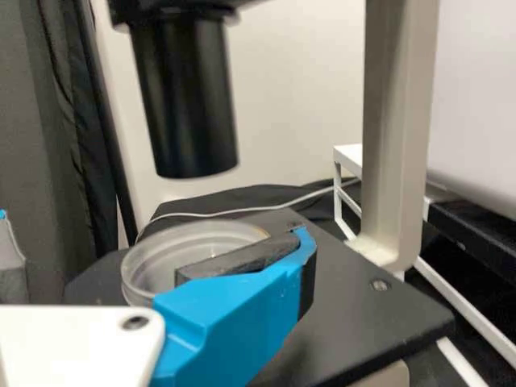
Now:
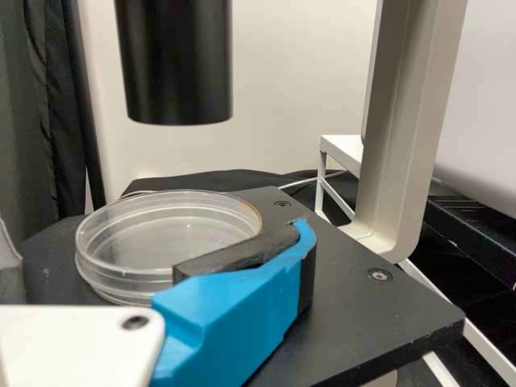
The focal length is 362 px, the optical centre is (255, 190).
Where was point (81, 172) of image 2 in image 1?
[112, 199]
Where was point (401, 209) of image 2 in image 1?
[400, 222]
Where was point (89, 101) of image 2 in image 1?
[115, 135]
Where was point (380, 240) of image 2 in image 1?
[385, 251]
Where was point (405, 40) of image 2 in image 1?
[386, 76]
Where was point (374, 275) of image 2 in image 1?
[375, 286]
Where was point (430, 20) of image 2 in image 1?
[404, 59]
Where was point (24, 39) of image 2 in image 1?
[52, 84]
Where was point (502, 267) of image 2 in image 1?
[506, 266]
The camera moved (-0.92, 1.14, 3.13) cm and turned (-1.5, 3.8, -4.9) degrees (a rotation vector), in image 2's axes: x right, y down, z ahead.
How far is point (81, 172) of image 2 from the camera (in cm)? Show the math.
In image 1: (112, 199)
Lens distortion: small
Corrected for the turn = (112, 199) rotated by (1.5, -3.8, 4.9) degrees = (84, 176)
Parallax in y = 176 - 172 = 4 px, too small to triangulate
Depth by eye ≈ 84.4 cm
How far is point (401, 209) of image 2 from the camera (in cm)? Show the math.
In image 1: (400, 222)
Lens distortion: small
Corrected for the turn = (400, 222) rotated by (1.5, -3.8, 4.9) degrees = (370, 223)
Parallax in x = 370 - 401 = -31 px
Pixels from centre = 370 - 255 = 115 px
Depth = (focal length × move right - pixels from centre × move ahead) / parallax = (362 × (-0.92) - 115 × 3.13) / (-31) = (-333.04 - 359.95) / (-31) = -692.99 / (-31) = 22.4 cm
